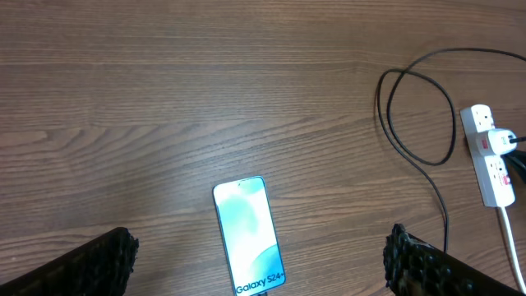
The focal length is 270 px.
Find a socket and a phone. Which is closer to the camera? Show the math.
Socket: pixel (477, 118), depth: about 53.6 cm
Phone: pixel (240, 196), depth: about 38.0 cm
Depths: 38.0 < 53.6
Closer to the camera: phone
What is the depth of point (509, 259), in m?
0.533
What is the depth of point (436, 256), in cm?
7.3
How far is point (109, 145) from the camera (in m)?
0.348
